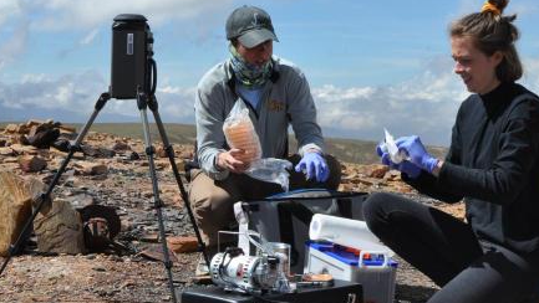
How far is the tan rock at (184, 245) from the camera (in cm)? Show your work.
Edge pixels: (167, 245), (198, 244)
Physical span ~ 28.5 cm
Span in pixels = sqrt((198 - 167)**2 + (245 - 244)**2) = 31 px
Focal length ~ 900 px
Depth = focal length * physical span / span in pixels = 900 * 28.5 / 31 = 827.4 cm
